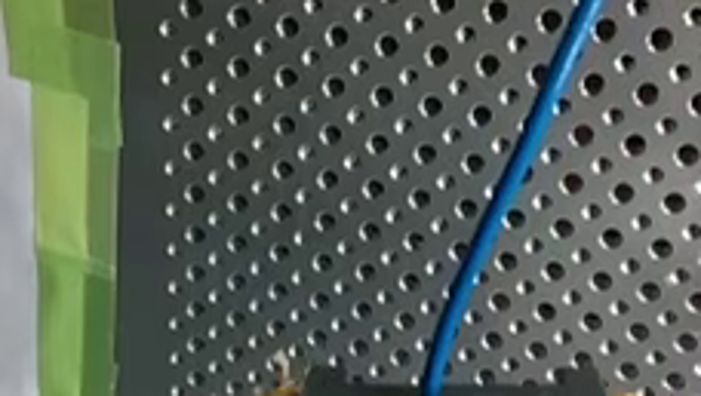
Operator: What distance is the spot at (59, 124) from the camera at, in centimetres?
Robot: The spot at (59, 124) sits about 42.5 cm away.
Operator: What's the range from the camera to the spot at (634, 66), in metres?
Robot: The depth is 0.338 m.
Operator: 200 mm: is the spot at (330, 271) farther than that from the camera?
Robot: Yep
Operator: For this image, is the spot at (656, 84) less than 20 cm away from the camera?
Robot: Nope
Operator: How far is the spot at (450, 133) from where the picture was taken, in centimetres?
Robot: About 37.2 cm from the camera.
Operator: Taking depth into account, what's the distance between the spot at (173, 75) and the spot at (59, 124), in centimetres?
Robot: They're about 6.1 cm apart.
